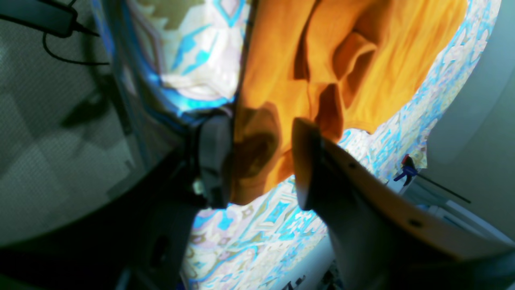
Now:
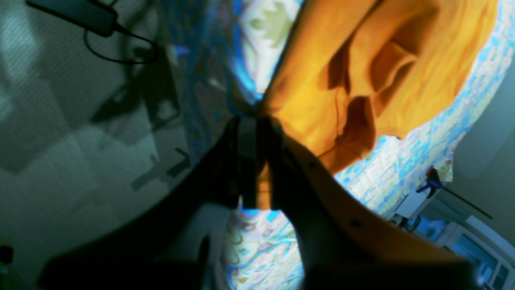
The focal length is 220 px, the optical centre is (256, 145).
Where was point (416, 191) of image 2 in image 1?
[393, 179]
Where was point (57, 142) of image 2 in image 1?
[18, 153]
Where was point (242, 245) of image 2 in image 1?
[195, 259]
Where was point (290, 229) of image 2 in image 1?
[254, 234]
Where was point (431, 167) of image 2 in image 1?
[406, 156]
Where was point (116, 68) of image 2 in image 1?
[78, 70]
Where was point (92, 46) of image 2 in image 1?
[51, 49]
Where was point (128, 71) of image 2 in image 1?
[93, 72]
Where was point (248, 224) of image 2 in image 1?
[196, 236]
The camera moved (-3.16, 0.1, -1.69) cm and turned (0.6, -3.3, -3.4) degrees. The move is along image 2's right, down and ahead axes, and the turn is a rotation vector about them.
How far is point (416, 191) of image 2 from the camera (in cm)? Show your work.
Match in image 1: (393, 179)
Lens distortion: small
Without the rotation = (393, 179) rotated by (-0.6, 3.3, 3.4) degrees = (409, 192)
Shift in x = 409 - 416 = -7 px, too small to triangulate
Depth by eye ≈ 70.8 cm
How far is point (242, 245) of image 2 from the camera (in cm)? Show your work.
Match in image 1: (195, 259)
Lens distortion: small
Without the rotation = (195, 259) rotated by (-0.6, 3.3, 3.4) degrees = (202, 257)
Shift in x = 202 - 242 = -40 px
Pixels from centre = 202 - 256 = -54 px
Depth = (focal length × move right - pixels from centre × move ahead) / shift = (220 × (-3.16) - (-54) × (-1.69)) / (-40) = (-695.2 - 91.26) / (-40) = -786.46 / (-40) = 19.7 cm
